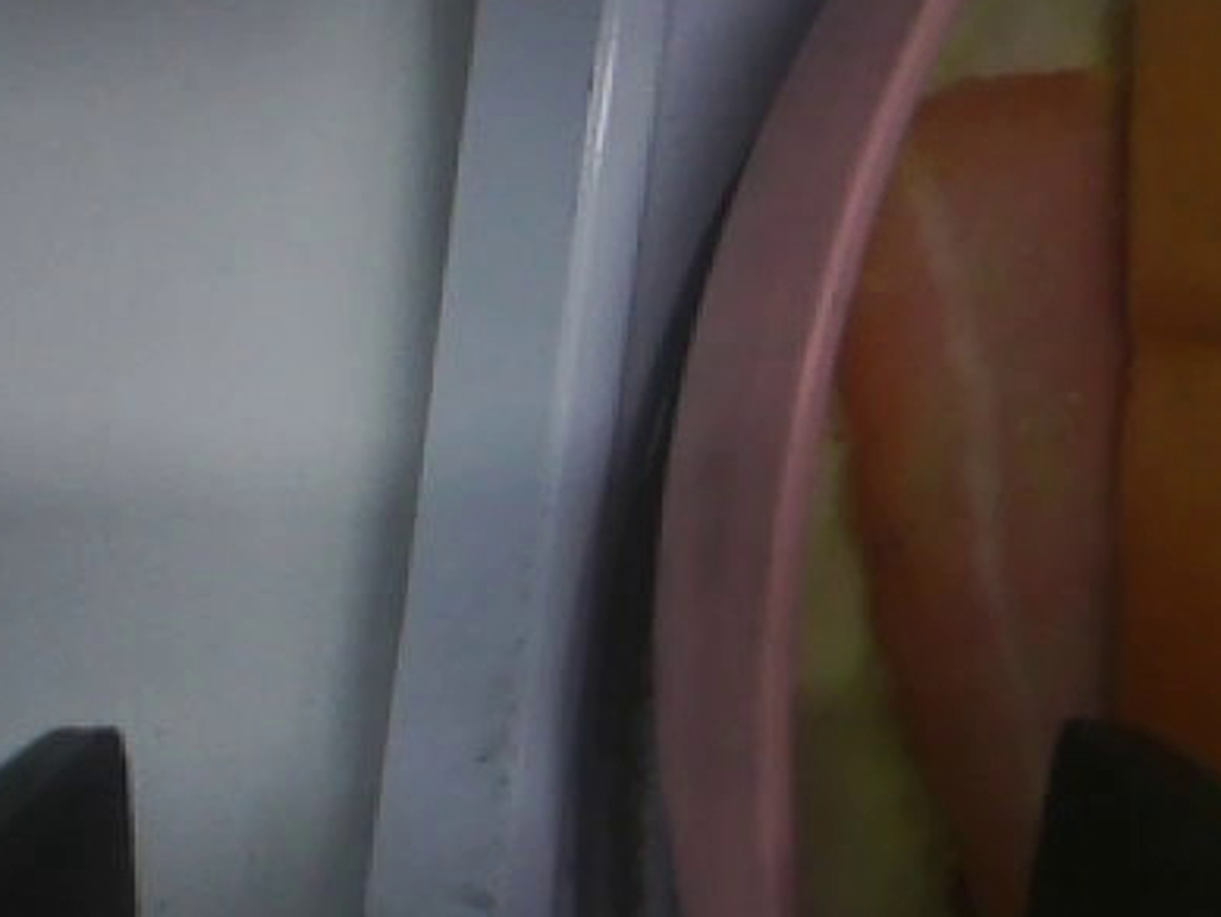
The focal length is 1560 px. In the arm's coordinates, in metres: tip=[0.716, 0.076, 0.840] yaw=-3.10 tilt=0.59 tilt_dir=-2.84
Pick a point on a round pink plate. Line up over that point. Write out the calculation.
Round pink plate: pixel (761, 529)
Going straight down, the gripper lands at: (163, 541)
Gap right in the picture ≈ 0.025 m
Gap up in the picture ≈ 0.019 m
Picture right, in the arm's axes = (cos(yaw), sin(yaw)) = (cos(-3.10), sin(-3.10)) = (-0.999, -0.042)
Picture up, in the arm's axes = (-sin(yaw), cos(yaw)) = (0.042, -0.999)
Move = gap right × picture right + gap up × picture up = 0.025 × (-0.999, -0.042) + 0.019 × (0.042, -0.999) = (-0.024, -0.020) m
New position = tip + move = (0.716, 0.076) + (-0.024, -0.020) = (0.692, 0.056) m
Distance to move = √((-0.024)² + (-0.020)²) = 0.031 m
Lined up already (within 0.02 m)? 0.031 ≥ 0.02, so no
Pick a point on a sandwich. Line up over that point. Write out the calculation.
Sandwich: pixel (1216, 368)
Going straight down, the gripper lands at: (163, 541)
Gap right in the picture ≈ 0.078 m
Gap up in the picture ≈ 0.029 m
Picture right, in the arm's axes = (cos(yaw), sin(yaw)) = (cos(-3.10), sin(-3.10)) = (-0.999, -0.042)
Picture up, in the arm's axes = (-sin(yaw), cos(yaw)) = (0.042, -0.999)
Move = gap right × picture right + gap up × picture up = 0.078 × (-0.999, -0.042) + 0.029 × (0.042, -0.999) = (-0.077, -0.032) m
New position = tip + move = (0.716, 0.076) + (-0.077, -0.032) = (0.639, 0.044) m
Distance to move = √((-0.077)² + (-0.032)²) = 0.083 m
Lined up already (within 0.02 m)? 0.083 ≥ 0.02, so no
